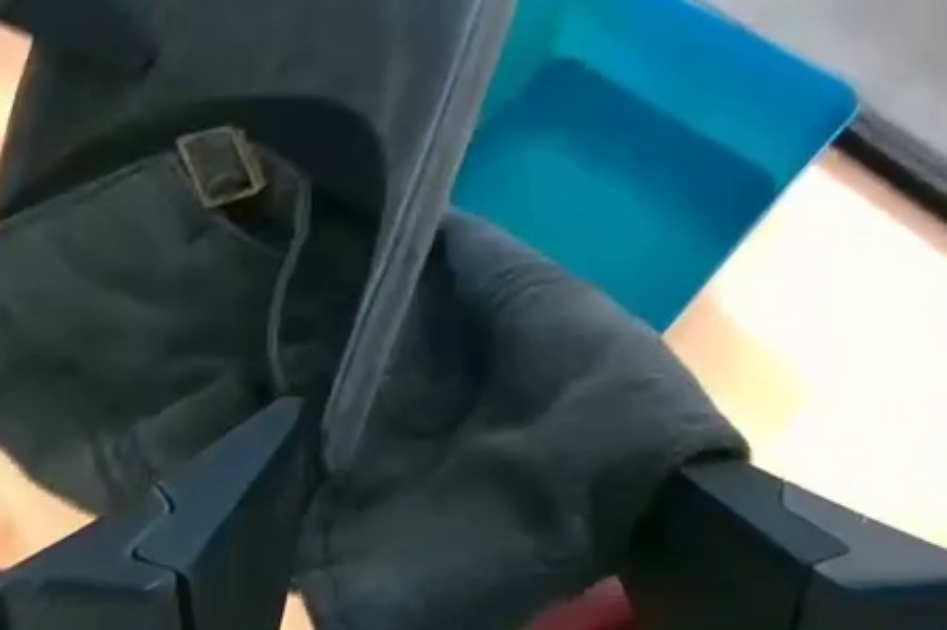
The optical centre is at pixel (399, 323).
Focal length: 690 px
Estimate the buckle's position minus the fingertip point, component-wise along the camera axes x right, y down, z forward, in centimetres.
(-5.6, -5.9, 7.3)

